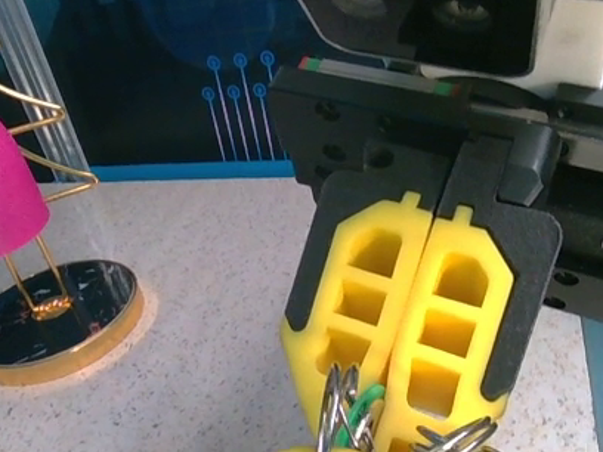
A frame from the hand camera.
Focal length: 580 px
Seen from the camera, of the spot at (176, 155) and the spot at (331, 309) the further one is the spot at (176, 155).
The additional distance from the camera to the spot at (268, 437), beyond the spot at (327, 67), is 23 cm.
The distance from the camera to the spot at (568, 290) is 16 cm.
